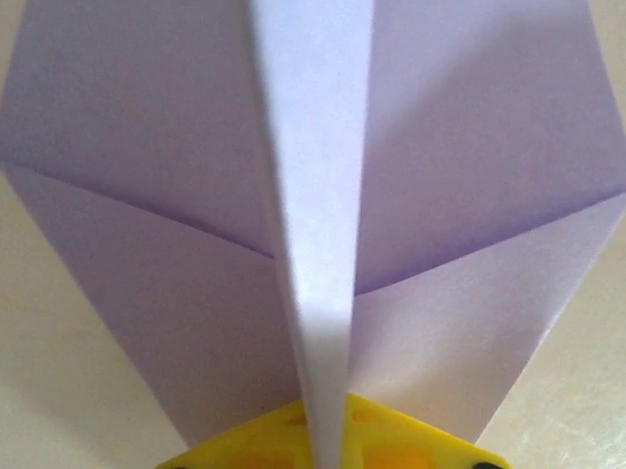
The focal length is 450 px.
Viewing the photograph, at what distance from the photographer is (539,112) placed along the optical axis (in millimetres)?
87

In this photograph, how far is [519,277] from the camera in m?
0.096

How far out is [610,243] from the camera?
0.096 metres

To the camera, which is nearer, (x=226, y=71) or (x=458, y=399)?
(x=226, y=71)

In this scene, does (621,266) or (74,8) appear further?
(621,266)

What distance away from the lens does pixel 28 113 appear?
78 mm

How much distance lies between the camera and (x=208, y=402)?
0.097 meters

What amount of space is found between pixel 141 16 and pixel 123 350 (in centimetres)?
6.3

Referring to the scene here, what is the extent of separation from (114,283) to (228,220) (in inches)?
1.01

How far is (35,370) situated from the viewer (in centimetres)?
9.2

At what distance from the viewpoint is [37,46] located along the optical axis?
0.076 metres

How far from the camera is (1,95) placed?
3.04 inches

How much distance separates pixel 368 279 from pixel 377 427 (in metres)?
0.028

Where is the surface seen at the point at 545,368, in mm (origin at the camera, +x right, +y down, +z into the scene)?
(55, 32, 104)

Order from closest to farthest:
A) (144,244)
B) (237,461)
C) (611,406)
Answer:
(237,461) < (144,244) < (611,406)

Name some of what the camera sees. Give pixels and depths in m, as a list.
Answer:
- paper plane (163, 182): 0.084 m

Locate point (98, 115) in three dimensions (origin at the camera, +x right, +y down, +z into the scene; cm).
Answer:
(-3.7, -2.1, 8.0)
